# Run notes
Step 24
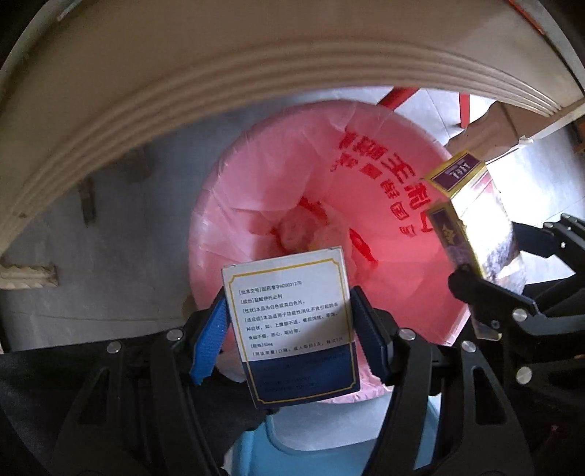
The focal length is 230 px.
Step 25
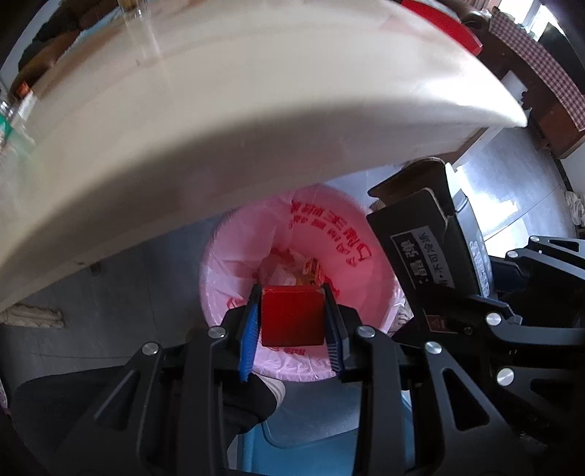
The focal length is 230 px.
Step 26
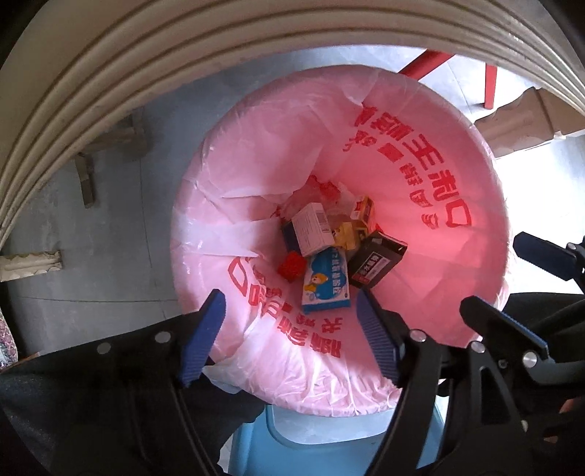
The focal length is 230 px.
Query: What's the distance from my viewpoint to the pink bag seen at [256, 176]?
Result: Depth: 0.192 m.
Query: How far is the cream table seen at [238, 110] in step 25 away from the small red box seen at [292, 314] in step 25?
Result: Estimated: 0.102 m.
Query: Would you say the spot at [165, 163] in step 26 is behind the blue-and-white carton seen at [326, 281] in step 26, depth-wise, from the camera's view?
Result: Yes
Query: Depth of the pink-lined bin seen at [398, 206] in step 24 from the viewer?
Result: Looks like 0.257 m.
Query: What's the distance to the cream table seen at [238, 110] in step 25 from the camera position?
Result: Roughly 0.096 m.
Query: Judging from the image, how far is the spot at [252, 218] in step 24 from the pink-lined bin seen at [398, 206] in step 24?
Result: Roughly 0.178 m.
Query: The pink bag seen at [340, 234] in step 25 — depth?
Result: I'd estimate 0.365 m.
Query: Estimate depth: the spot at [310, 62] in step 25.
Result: The spot at [310, 62] in step 25 sits about 0.112 m away.
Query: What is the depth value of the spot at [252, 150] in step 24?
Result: 0.176 m.
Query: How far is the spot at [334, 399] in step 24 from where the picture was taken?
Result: Around 0.144 m.
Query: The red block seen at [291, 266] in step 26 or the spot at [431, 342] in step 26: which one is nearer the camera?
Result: The spot at [431, 342] in step 26 is nearer the lens.
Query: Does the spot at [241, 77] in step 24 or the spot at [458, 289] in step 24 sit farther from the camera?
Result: Farther: the spot at [458, 289] in step 24
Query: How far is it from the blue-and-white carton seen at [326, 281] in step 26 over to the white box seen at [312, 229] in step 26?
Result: About 0.073 m apart.
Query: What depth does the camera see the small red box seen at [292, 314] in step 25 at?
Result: About 0.100 m from the camera.
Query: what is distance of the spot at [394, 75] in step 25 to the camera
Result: Around 0.115 m.
